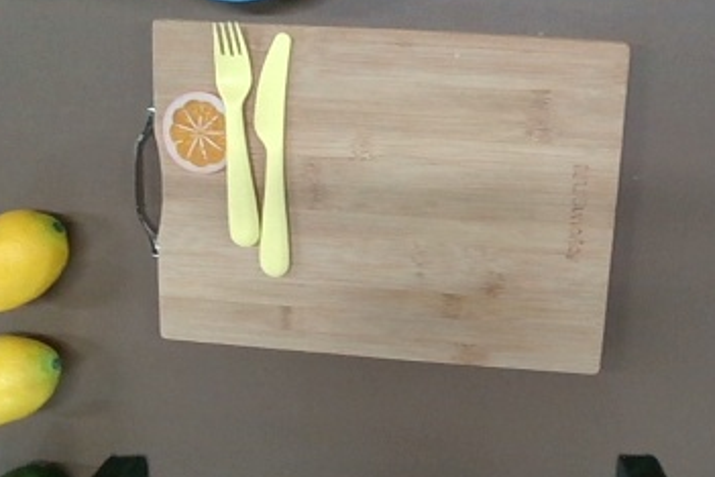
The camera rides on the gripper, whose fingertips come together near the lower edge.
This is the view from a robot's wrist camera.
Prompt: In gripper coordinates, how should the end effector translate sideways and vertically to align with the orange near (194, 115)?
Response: 16.0 centimetres to the left, 6.9 centimetres up

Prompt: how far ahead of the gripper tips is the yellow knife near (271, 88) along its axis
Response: 39.2 centimetres

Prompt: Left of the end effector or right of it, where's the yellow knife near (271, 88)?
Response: left

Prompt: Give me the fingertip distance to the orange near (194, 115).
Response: 43.5 centimetres

